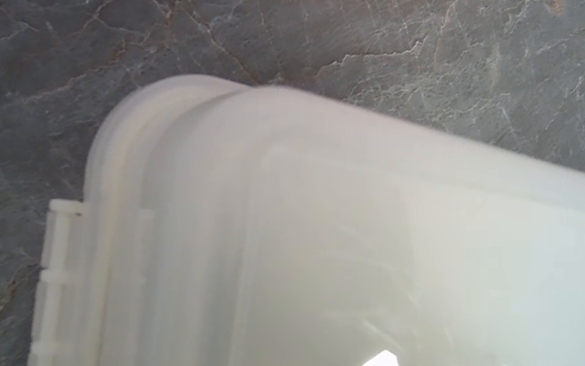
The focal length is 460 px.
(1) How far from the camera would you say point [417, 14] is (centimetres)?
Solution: 25.7 centimetres
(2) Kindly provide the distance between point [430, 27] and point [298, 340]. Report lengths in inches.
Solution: 8.7 inches
